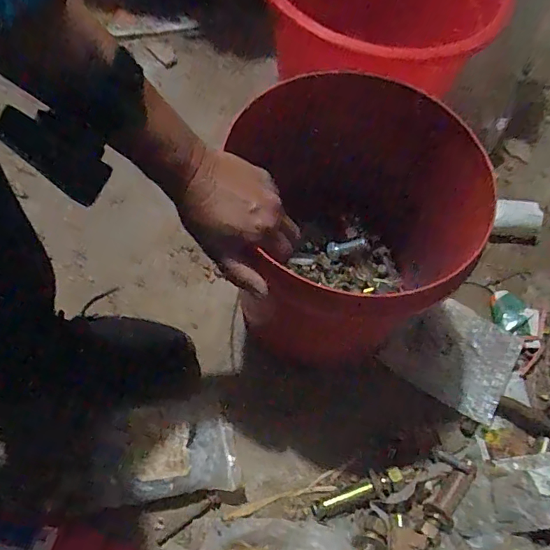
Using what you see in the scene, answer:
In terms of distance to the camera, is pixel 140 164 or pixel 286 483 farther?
pixel 286 483

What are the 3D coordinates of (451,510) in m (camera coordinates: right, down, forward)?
(0.196, 0.261, 0.493)

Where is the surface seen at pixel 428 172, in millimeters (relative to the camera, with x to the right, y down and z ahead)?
(169, -111, 531)

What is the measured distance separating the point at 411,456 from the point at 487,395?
0.407 feet

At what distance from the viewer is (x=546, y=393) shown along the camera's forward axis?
57.6 cm

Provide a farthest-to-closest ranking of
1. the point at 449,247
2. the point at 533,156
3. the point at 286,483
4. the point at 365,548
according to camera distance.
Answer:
the point at 533,156 → the point at 449,247 → the point at 286,483 → the point at 365,548

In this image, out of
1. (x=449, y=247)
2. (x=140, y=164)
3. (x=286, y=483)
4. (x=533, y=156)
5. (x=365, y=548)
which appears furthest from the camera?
(x=533, y=156)

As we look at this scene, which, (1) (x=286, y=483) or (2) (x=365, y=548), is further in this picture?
(1) (x=286, y=483)

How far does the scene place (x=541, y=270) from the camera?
0.658 metres

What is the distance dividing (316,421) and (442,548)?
190 millimetres

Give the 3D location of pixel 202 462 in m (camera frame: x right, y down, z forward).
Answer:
(-0.079, 0.203, 0.490)

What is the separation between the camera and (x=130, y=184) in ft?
2.294

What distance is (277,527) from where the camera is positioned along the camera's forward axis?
0.484 metres

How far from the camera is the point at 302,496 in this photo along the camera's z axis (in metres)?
0.504

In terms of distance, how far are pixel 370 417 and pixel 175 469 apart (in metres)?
0.233

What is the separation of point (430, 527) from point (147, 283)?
45.1cm

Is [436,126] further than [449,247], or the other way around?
[449,247]

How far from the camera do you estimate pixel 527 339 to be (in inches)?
23.47

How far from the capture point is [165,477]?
1.568ft

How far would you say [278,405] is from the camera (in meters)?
0.555

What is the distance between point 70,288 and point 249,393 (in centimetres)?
27.1

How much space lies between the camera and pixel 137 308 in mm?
614

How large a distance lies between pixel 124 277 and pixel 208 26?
0.313m
